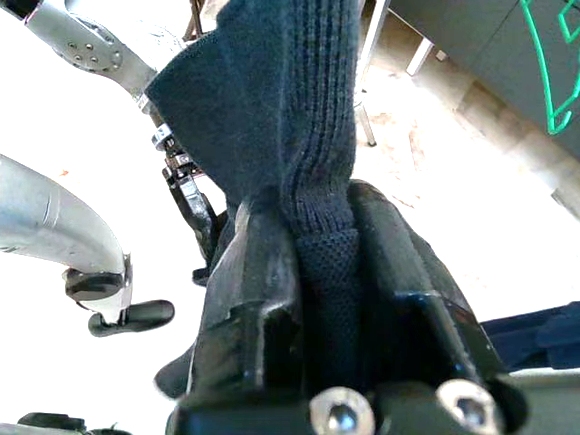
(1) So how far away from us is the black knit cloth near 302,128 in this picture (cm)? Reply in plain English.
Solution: That's 6.6 cm.
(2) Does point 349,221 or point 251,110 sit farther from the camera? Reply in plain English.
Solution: Point 251,110 is the farther one.
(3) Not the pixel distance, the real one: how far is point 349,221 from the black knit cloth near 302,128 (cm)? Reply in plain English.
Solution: It comes to 2.0 cm.
